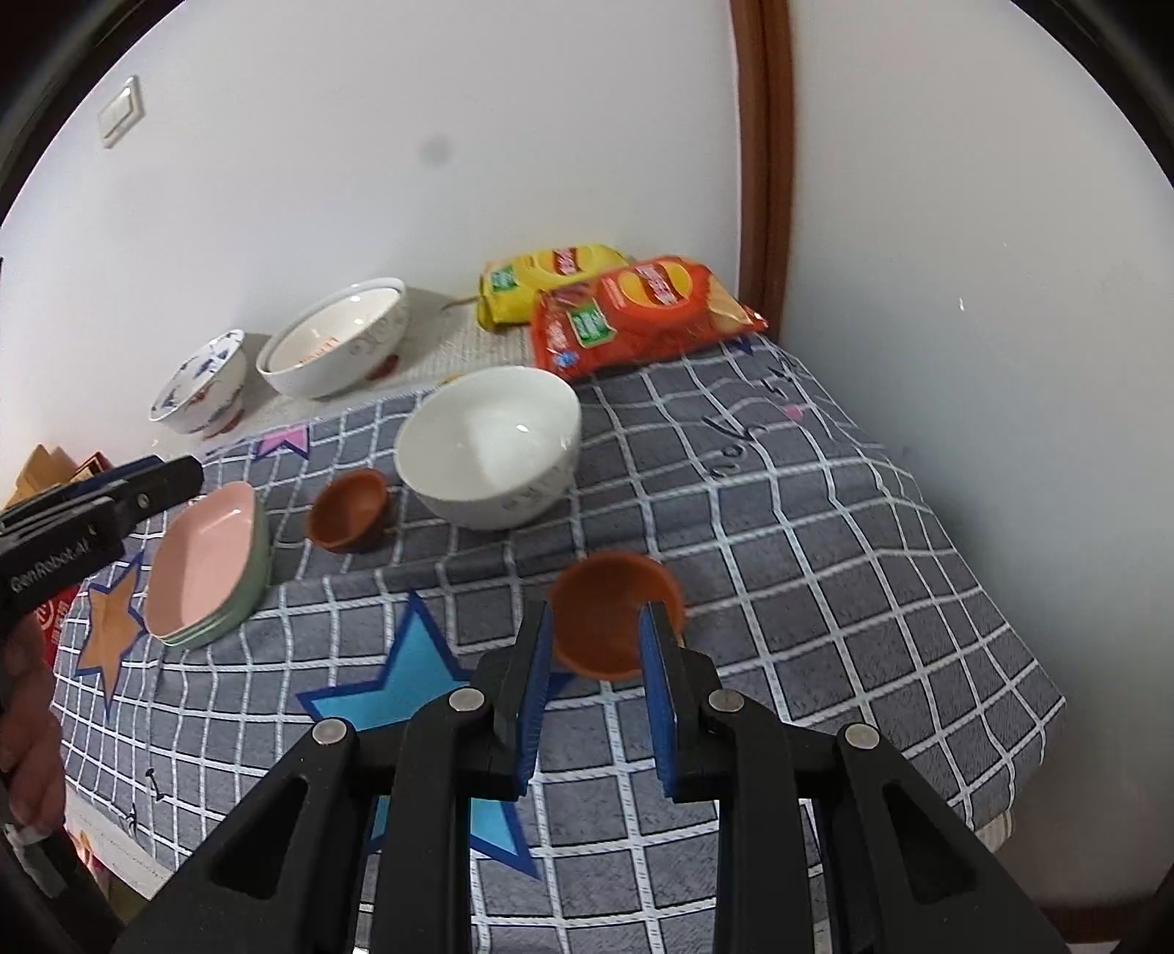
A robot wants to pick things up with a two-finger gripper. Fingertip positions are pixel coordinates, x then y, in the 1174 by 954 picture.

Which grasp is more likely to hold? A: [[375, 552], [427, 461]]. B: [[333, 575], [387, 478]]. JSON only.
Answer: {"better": "B", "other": "finger_hits_object"}

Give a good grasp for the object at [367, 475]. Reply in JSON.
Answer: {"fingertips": [[321, 567], [390, 478]]}

